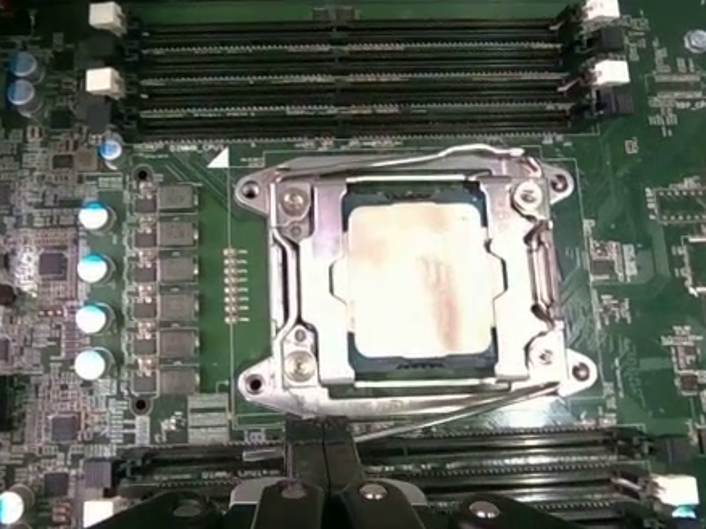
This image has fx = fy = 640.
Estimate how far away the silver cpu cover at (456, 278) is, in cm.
18.5
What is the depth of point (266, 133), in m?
0.193
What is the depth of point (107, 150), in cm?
18.4
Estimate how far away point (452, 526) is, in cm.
10.6
